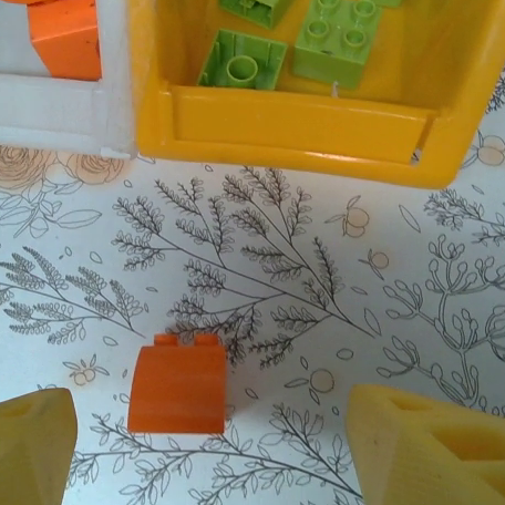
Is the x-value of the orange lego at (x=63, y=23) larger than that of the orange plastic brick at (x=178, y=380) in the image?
no

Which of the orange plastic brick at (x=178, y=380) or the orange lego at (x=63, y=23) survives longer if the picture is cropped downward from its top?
the orange plastic brick

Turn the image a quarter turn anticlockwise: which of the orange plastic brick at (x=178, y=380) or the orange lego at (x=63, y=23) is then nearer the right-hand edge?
the orange plastic brick

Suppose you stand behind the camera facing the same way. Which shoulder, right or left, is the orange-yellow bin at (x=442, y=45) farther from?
left

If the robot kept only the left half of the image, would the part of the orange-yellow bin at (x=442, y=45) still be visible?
no

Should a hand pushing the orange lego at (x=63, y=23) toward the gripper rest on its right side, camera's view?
no

